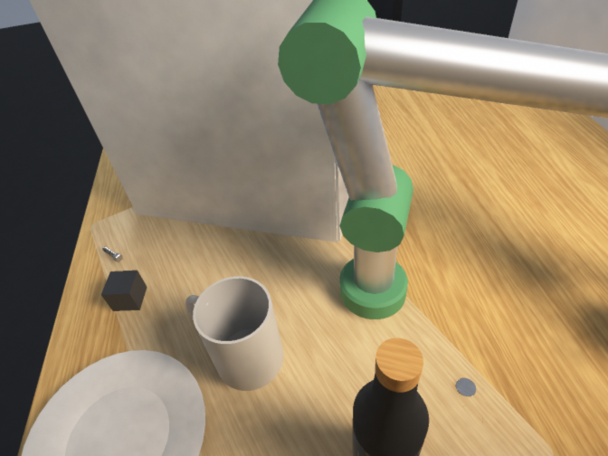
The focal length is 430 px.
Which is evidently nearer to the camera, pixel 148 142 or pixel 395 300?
pixel 395 300

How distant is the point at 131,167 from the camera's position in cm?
66.2

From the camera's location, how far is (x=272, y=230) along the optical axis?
2.241 feet

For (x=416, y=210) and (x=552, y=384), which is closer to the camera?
(x=552, y=384)

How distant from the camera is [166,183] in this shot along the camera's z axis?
66.8 cm

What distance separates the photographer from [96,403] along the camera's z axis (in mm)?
507

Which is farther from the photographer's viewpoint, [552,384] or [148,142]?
[148,142]

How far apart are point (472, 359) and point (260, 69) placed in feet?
1.39

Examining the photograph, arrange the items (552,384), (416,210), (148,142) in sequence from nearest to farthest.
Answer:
(552,384) → (148,142) → (416,210)

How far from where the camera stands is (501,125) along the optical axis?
33.27 inches

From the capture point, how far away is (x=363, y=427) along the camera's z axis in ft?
1.08

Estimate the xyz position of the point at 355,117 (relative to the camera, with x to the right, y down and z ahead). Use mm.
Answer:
(45, -98, 377)

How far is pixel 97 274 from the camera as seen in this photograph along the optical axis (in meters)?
0.66

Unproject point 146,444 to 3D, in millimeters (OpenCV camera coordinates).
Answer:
(-177, 243, 470)

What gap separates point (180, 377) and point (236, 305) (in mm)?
110

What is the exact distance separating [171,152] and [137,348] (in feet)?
0.92

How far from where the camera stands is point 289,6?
427 mm

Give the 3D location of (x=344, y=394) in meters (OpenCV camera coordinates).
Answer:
(0.047, 0.193, 0.498)

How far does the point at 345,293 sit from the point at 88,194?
205.8 centimetres

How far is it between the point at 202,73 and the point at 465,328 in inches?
17.89

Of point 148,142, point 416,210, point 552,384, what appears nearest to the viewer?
point 552,384

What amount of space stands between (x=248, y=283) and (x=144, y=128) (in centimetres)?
28.2

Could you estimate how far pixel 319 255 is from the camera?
64.8 cm
